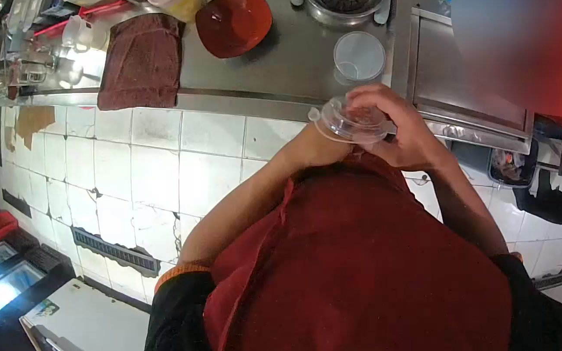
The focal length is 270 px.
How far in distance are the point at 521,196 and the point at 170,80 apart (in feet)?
6.850

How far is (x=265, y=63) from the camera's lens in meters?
0.617

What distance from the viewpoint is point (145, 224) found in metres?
1.669

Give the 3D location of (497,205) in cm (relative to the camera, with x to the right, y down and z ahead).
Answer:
(143.1, 22.8, 135.7)

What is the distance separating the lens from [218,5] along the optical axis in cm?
52.5

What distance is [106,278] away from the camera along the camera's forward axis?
1.776 meters

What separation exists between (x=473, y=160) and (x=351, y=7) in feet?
4.319

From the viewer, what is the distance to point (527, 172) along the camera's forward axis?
0.930 meters

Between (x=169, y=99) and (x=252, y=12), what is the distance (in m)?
0.292

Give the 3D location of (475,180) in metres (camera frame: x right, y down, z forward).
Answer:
(1.227, 0.047, 1.378)

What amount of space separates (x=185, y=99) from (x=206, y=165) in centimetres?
96.7

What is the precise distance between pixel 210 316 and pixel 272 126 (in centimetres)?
131.8

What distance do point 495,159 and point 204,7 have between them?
1.263 metres

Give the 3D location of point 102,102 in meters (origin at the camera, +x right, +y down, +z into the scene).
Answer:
(-0.533, -0.202, 0.641)

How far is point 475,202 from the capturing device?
321 mm

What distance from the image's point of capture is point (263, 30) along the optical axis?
0.526m

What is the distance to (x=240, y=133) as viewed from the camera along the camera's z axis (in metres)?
1.474

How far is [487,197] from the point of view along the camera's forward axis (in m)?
1.375
